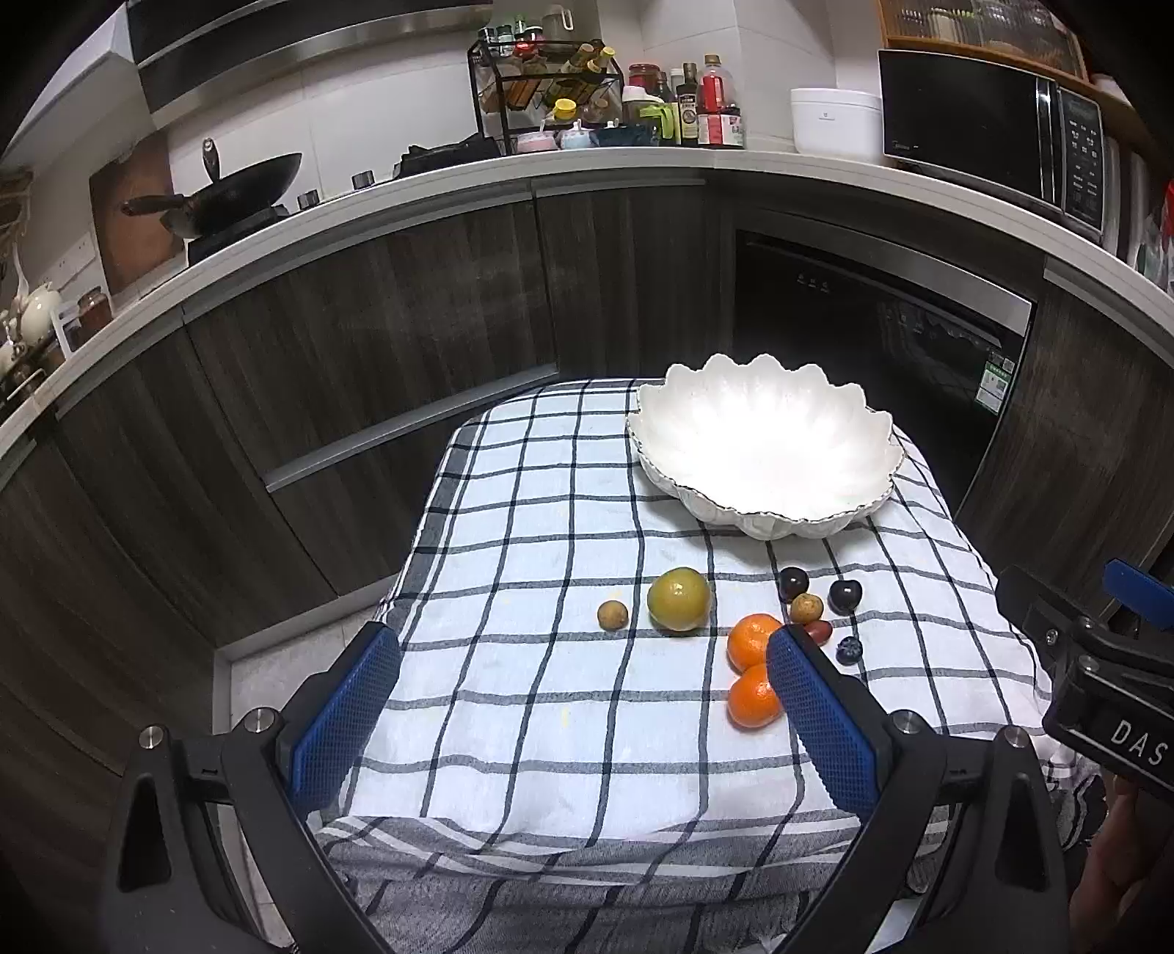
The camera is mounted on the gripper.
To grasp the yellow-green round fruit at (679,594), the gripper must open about 4.6 centimeters.
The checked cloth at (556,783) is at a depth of 25.1 centimeters.
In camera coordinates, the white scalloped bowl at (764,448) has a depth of 48.0 centimeters.
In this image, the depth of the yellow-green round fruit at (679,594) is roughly 31.2 centimeters.
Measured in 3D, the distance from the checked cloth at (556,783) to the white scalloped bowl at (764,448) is 40.0 centimeters.
